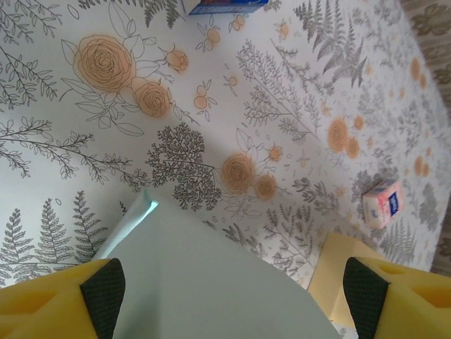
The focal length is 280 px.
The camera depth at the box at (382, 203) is 39.9 cm.
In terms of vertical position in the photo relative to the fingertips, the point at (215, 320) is further down.
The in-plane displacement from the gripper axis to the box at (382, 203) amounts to 22.4 cm right and 14.6 cm down.
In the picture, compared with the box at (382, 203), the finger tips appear lower.
